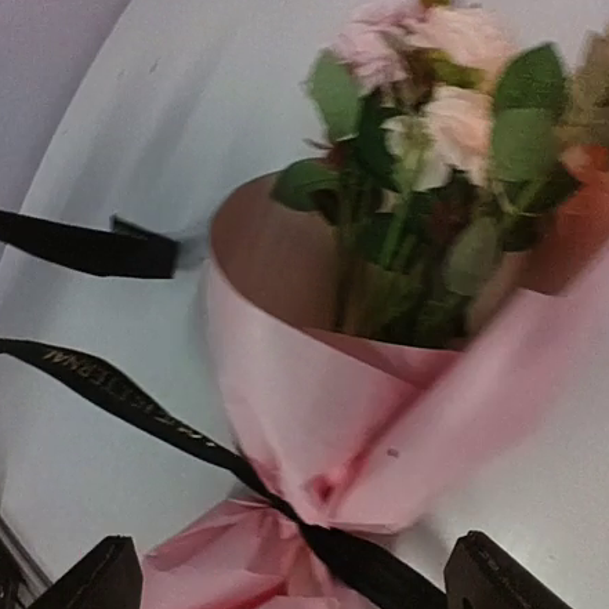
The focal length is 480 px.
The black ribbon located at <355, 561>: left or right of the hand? Right
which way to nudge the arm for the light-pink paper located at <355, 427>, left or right Right
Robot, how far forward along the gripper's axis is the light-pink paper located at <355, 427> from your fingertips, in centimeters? About 8.7 centimeters
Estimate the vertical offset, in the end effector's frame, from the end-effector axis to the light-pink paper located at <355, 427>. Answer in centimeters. Down 3.2 centimeters
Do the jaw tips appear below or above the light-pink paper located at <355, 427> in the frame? Below
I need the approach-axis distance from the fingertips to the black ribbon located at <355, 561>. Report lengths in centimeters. About 7.4 centimeters
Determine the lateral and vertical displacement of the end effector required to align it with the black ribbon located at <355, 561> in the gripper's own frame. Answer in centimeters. Right 2.8 centimeters, down 10.7 centimeters
